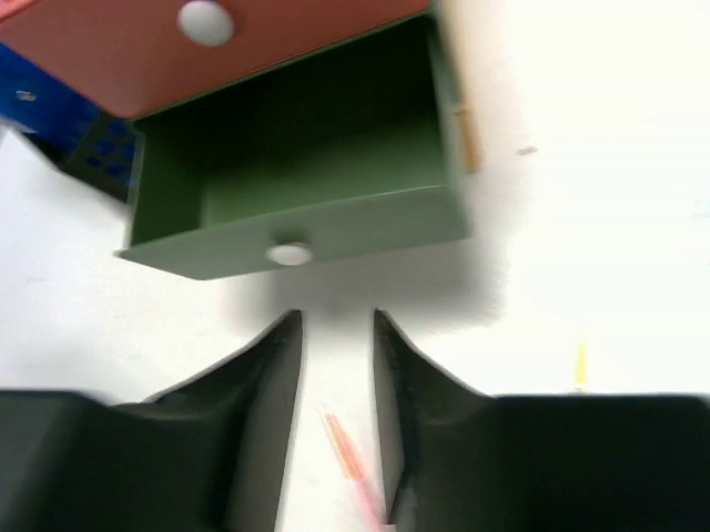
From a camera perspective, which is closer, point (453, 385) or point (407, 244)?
point (453, 385)

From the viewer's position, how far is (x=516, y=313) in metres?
0.282

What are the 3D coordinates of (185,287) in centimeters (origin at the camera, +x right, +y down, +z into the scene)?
(-15.5, 1.4, 39.7)

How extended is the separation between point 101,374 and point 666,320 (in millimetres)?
454

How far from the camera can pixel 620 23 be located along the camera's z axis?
31.0 centimetres

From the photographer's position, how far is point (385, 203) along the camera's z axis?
0.195 m

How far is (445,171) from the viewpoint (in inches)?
9.32

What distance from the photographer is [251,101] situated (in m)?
0.299

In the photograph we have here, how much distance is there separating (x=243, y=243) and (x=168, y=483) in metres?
0.188

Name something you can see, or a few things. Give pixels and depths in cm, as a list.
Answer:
- green drawer (334, 237): 22.6 cm

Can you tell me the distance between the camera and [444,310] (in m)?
0.300

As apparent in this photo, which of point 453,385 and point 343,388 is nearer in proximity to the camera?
point 453,385

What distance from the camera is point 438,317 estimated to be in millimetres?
300

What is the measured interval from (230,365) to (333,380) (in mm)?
229

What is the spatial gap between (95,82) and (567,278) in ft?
0.968

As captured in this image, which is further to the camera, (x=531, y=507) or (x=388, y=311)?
(x=388, y=311)

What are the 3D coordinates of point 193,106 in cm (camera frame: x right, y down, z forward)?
(-11.1, -11.4, 29.6)

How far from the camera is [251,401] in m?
0.074
